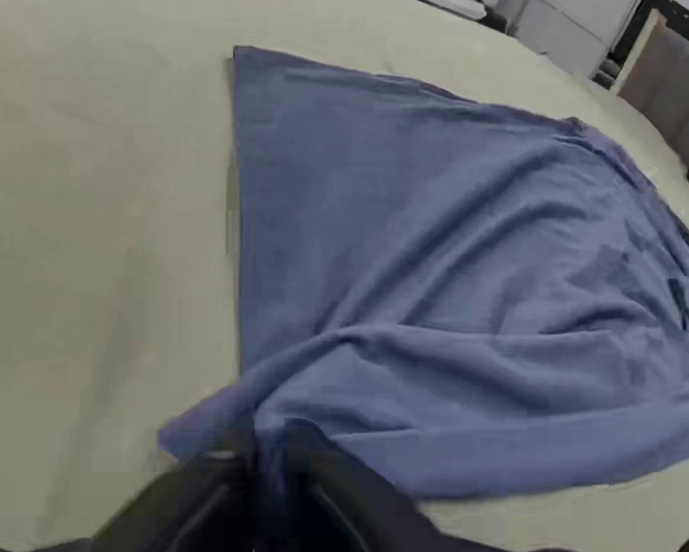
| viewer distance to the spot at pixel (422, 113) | 335 millimeters |
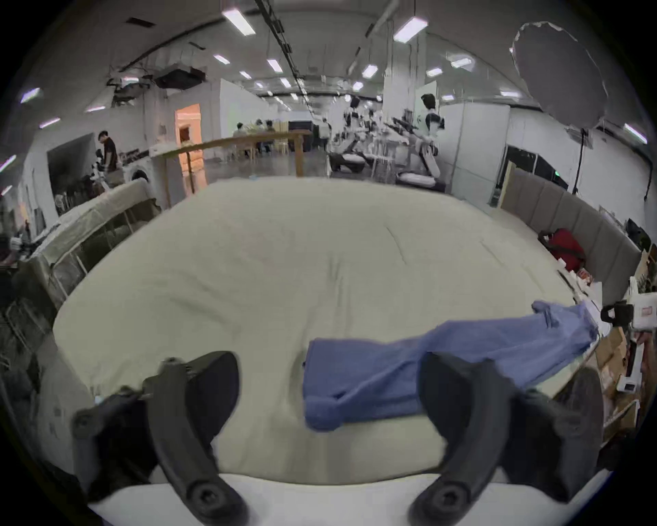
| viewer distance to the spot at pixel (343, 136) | 3304 millimeters |
